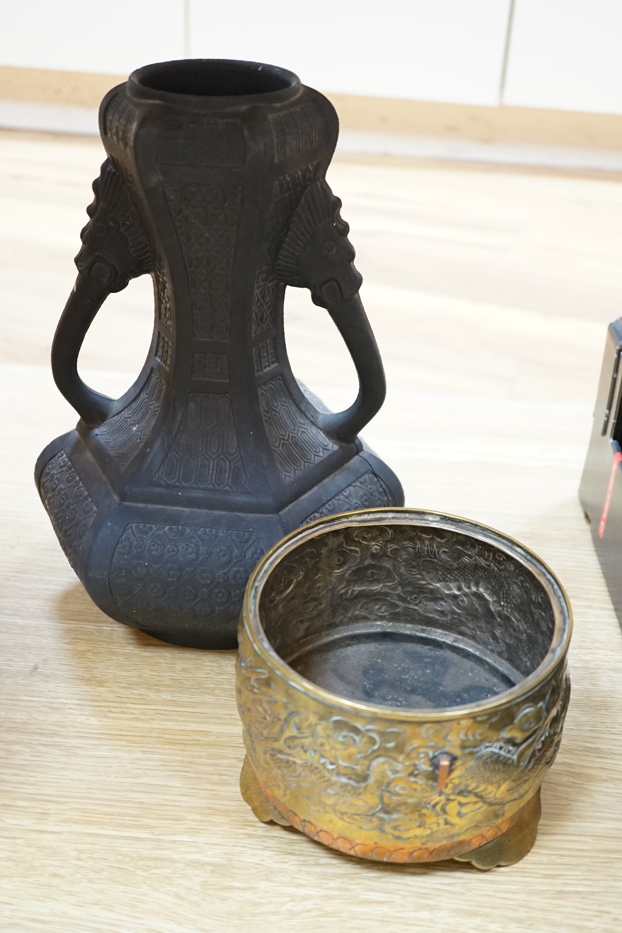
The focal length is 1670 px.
Input: I'd like the distance from the camera to the brass jardiniere near column 402, row 688. Use cm.
Output: 96.1
Input: At what distance from the camera does the black ceramic vase near column 208, row 349 appear? Use cm.
Output: 98.8
Input: In three-dimensional space, how far apart are pixel column 427, row 646 and the black ceramic vase near column 208, row 349? Use cm.
Output: 22.1
